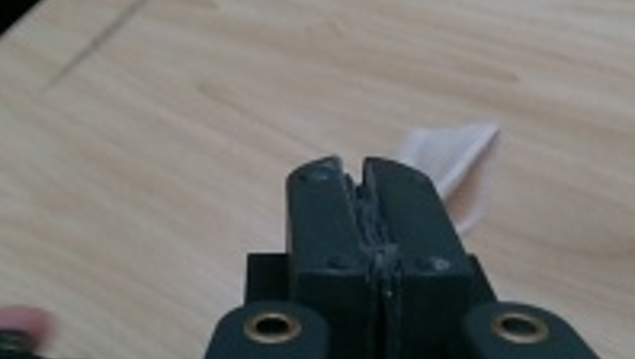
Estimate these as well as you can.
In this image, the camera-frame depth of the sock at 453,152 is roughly 11.2 in.
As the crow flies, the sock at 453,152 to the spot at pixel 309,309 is 8.4 in.
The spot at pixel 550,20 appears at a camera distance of 12.5 in.
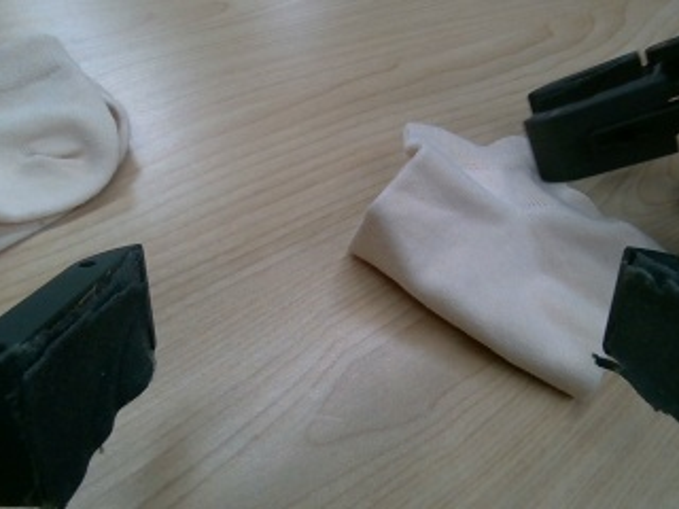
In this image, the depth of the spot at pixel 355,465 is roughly 4.5 in.
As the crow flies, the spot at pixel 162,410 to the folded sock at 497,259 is 4.2 in.
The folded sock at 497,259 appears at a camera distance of 5.7 in.
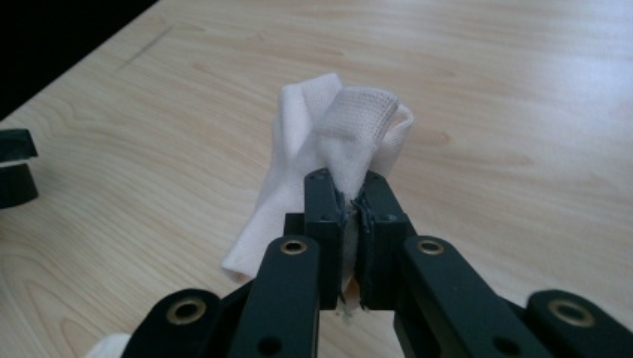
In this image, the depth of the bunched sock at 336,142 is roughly 4.1 in.
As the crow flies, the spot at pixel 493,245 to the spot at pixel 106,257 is 9.5 in.
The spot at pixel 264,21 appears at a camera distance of 13.7 in.
